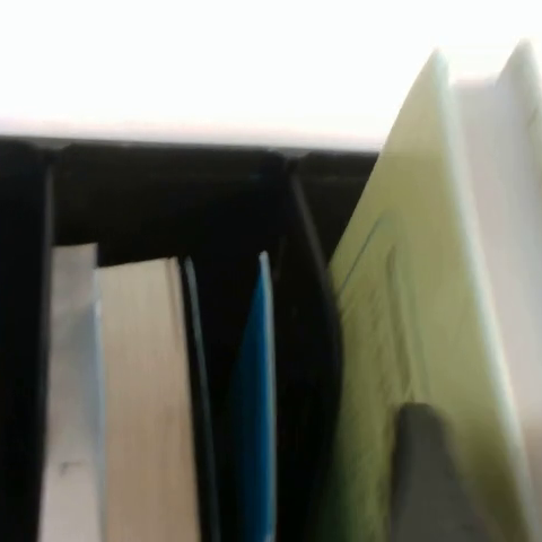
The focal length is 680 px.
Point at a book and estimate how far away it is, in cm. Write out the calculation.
Pixel: (150, 480)
Edges: (106, 402), (190, 399)
Size in pixels = sqrt((190 - 106)^2 + (402 - 399)^2) = 84 px
Real size ≈ 2.2 cm
Distance from the camera = focal length * real size / size in pixels = 680 * 2.2 / 84 = 17.8 cm
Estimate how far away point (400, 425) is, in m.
0.10
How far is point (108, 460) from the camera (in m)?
0.17
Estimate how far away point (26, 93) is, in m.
0.22
